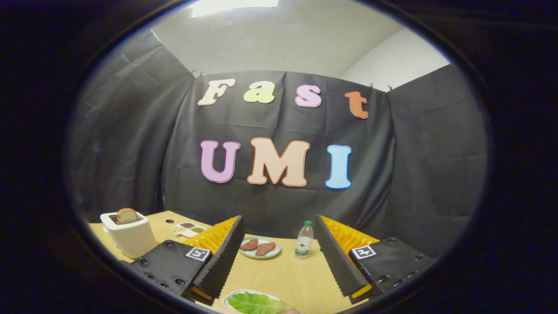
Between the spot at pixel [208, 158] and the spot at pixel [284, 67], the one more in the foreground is the spot at pixel [208, 158].
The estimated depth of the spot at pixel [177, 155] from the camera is 86.2 centimetres.
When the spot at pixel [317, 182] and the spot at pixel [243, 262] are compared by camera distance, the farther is the spot at pixel [317, 182].
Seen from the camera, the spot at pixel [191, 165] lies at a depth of 85.0 centimetres.
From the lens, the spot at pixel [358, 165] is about 80.3 centimetres away.
